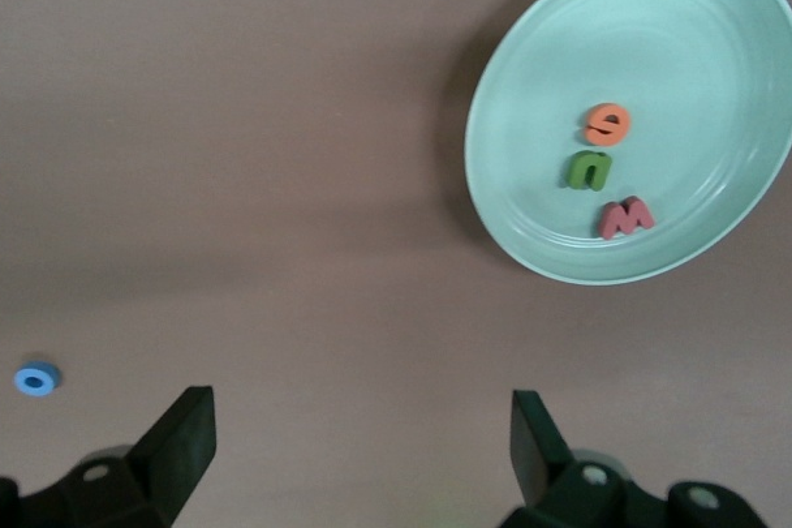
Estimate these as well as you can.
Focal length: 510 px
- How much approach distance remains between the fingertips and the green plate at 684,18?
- About 5.2 in, forward only.
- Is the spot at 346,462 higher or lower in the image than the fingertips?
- In the image, the spot at 346,462 appears lower than the fingertips.
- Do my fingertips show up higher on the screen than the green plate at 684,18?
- No.
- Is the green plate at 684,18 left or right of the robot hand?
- For the green plate at 684,18, it's right.
